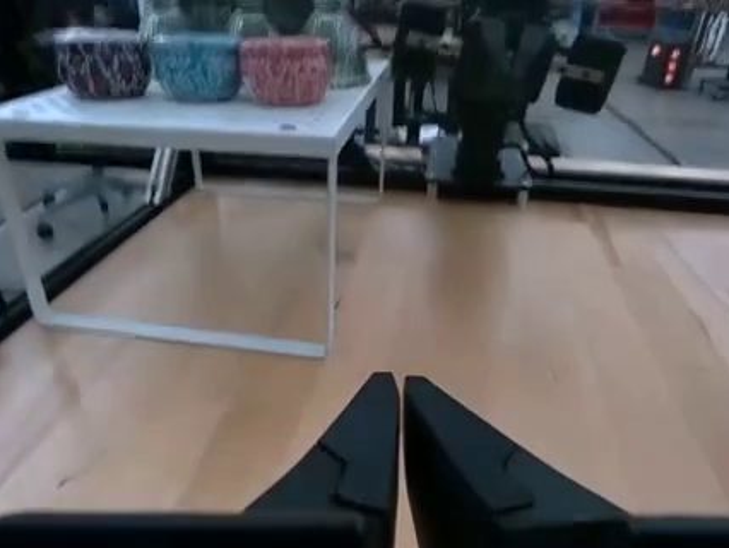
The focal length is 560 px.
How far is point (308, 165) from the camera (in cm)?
70.7
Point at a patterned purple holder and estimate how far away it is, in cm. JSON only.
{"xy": [105, 62], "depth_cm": 36.7}
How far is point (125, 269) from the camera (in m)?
0.495
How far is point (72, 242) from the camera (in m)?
0.528
